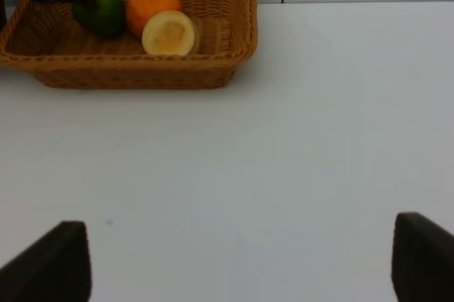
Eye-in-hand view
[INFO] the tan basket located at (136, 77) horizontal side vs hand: left
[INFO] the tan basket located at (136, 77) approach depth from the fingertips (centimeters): 38.9
